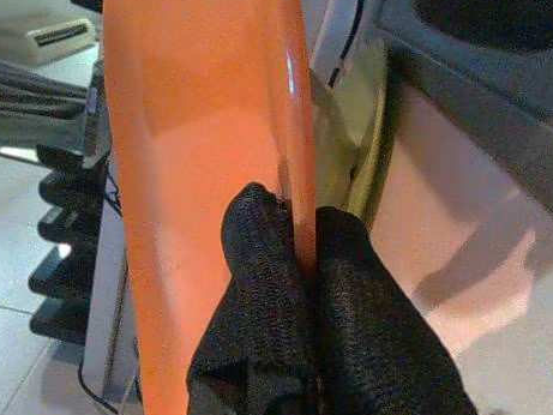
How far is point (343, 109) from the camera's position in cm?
39.2

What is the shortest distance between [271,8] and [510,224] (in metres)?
0.119

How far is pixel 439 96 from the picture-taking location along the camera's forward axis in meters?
0.245

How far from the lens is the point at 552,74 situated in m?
0.155

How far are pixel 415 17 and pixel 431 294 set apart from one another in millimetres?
218

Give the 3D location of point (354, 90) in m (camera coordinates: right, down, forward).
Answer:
(0.061, -0.093, 0.385)

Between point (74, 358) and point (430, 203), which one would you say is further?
point (74, 358)

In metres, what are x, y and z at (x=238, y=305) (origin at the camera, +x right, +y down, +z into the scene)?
(-0.006, 0.014, 0.067)

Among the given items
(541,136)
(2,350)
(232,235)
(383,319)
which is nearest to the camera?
(383,319)

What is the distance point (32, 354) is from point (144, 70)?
0.775 metres

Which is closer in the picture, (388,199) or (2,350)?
(388,199)

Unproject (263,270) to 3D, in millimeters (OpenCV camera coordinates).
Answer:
(-2, 10, 71)

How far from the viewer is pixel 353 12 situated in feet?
1.581

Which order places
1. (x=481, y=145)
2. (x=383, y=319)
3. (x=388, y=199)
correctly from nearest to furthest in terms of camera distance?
(x=383, y=319) → (x=481, y=145) → (x=388, y=199)

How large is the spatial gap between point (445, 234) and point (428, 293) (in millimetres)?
26

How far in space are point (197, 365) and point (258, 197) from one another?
0.123 feet

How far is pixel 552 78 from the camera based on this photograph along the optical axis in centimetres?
15.4

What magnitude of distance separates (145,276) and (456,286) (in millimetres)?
140

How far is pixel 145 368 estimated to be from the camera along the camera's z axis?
0.224m

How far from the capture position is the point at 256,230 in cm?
8.2

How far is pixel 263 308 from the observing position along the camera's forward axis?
0.213ft

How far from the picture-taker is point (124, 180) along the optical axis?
0.787ft

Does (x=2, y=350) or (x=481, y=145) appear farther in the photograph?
(x=2, y=350)
